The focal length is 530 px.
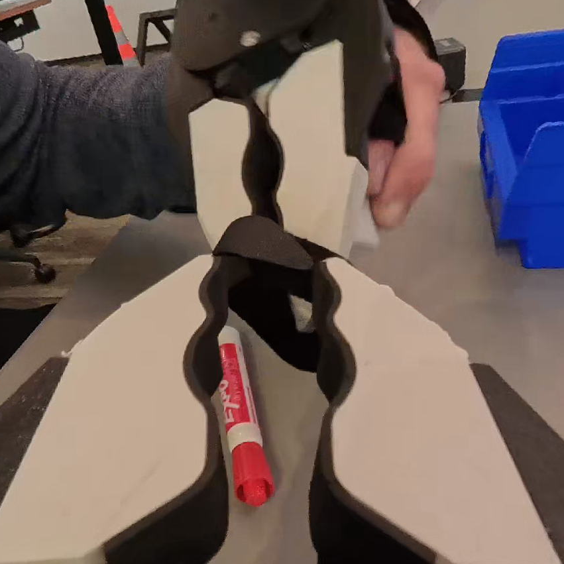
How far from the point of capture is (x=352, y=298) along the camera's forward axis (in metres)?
0.110

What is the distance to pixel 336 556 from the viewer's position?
0.073m

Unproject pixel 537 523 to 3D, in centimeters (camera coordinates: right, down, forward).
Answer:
(3.2, 3.1, 6.7)

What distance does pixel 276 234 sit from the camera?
157mm

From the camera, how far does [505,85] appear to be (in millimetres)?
481

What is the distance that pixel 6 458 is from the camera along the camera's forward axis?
7.2 centimetres

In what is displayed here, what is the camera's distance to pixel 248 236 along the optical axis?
156 millimetres

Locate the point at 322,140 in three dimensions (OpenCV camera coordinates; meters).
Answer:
(0.013, -0.044, 0.173)

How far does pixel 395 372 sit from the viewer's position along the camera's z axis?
0.297 ft

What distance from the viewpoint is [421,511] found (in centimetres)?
6.7

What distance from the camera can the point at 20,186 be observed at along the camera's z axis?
39.9cm

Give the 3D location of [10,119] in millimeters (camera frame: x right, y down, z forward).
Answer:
(-190, -112, 374)
